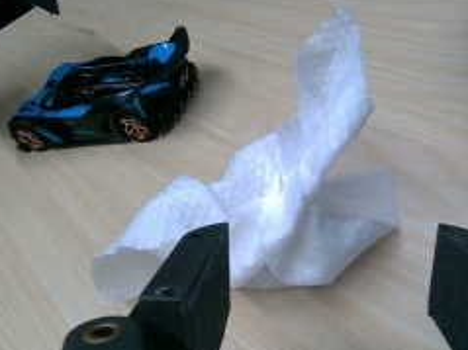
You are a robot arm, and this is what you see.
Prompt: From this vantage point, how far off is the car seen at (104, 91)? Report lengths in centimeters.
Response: 25.4 cm.

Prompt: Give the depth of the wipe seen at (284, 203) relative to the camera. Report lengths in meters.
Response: 0.142 m.

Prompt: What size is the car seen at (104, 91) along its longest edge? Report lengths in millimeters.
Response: 131 mm.

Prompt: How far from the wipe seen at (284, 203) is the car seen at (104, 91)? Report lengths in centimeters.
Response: 17.3 cm.

